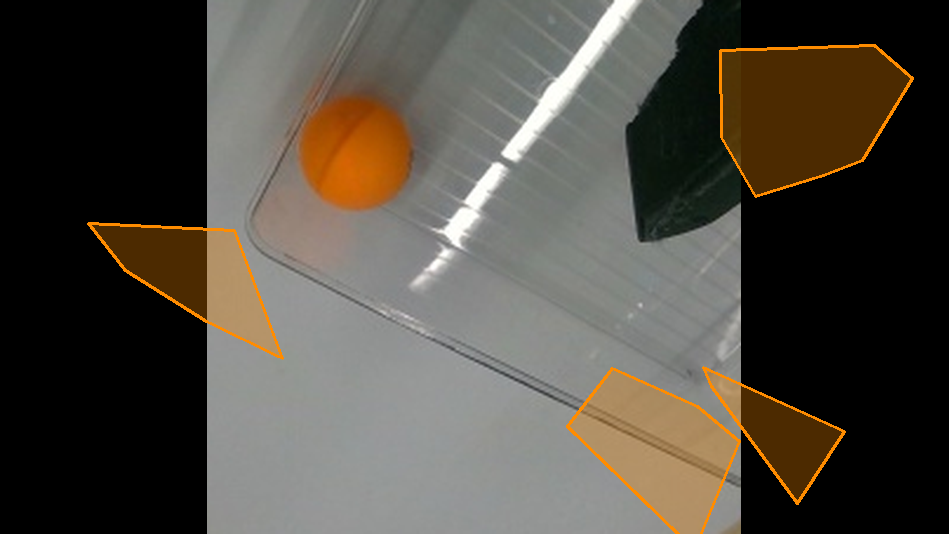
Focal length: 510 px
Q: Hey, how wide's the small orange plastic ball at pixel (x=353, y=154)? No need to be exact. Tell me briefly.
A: About 4 centimeters across.
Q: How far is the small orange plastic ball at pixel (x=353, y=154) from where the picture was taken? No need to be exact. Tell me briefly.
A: Roughly 17 centimeters.
